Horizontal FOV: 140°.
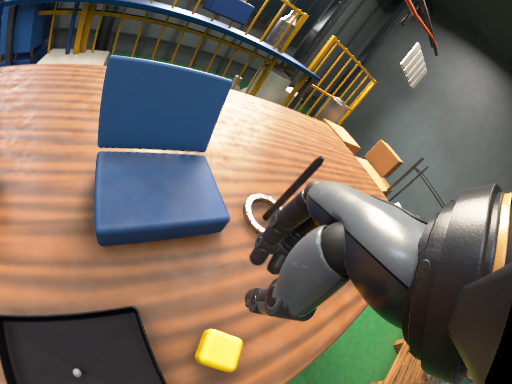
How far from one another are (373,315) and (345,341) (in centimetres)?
56.6

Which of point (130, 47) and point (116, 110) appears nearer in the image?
point (116, 110)

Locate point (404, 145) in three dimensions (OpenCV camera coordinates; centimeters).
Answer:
(321.1, -100.5, 365.4)

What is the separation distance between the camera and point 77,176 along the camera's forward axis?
27.9cm

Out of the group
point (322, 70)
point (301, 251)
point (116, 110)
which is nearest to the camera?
point (301, 251)

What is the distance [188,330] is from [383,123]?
511.8 centimetres

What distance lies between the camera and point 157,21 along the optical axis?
117.5cm

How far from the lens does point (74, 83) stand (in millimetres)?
396

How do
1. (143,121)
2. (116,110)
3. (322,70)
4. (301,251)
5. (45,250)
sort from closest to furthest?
(301,251) < (45,250) < (116,110) < (143,121) < (322,70)

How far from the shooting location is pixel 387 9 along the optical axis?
3194mm

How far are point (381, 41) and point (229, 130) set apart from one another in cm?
475.2

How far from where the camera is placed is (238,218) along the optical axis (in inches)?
16.74

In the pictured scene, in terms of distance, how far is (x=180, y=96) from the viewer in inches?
12.13

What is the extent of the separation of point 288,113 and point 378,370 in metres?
2.27

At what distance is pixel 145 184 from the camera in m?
0.30

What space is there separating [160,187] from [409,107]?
198.87 inches

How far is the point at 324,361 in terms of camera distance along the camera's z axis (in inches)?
42.94

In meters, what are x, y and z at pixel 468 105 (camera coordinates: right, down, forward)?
(4.266, -1.737, 2.361)

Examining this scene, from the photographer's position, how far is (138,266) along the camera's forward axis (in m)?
0.26

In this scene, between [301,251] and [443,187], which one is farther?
[443,187]

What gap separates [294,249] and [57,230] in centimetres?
34.0

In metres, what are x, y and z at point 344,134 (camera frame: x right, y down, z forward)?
(1.190, -0.773, 2.569)
